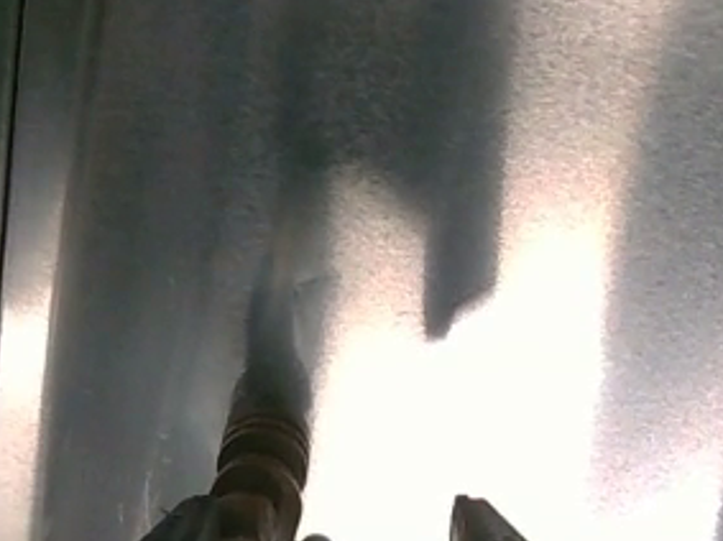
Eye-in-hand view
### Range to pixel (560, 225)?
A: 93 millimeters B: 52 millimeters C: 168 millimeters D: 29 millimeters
C

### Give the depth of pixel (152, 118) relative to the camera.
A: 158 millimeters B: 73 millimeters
A

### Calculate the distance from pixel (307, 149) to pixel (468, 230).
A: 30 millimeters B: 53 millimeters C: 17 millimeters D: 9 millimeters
A

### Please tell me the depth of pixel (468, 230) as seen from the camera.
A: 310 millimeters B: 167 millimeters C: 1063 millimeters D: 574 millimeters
B

